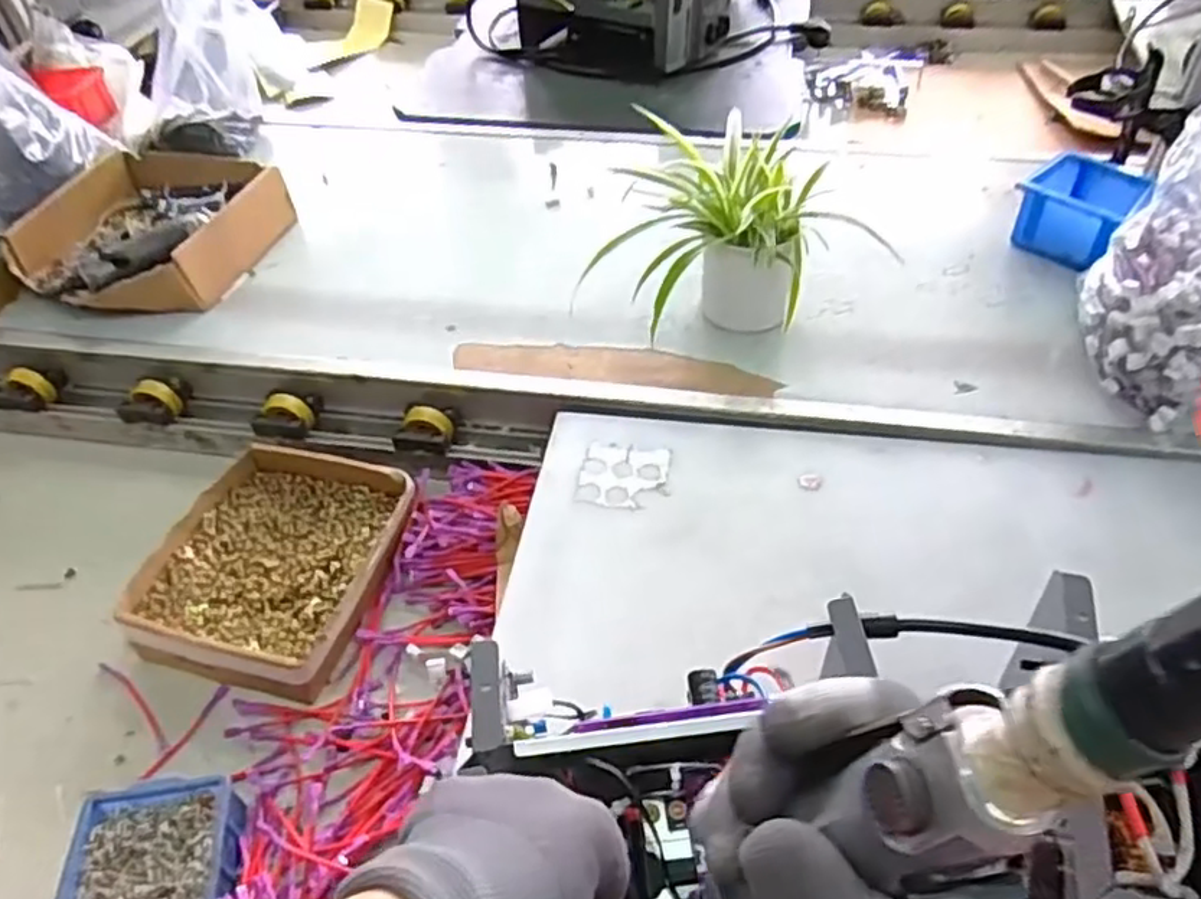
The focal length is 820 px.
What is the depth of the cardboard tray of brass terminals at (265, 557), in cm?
73.0
